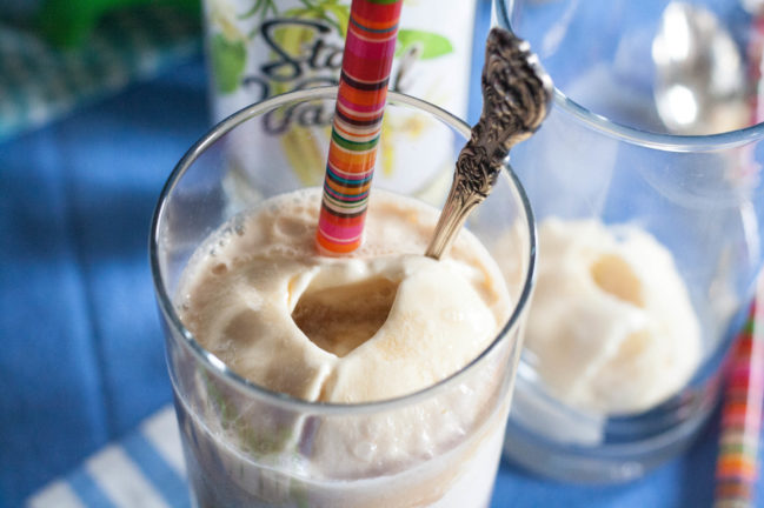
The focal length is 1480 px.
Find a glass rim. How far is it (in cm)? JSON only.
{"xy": [283, 396], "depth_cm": 27.7}
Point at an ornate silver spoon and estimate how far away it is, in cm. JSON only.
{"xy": [493, 129], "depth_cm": 29.3}
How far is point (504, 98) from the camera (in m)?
0.285
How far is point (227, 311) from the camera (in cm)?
31.4
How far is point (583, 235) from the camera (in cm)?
43.5
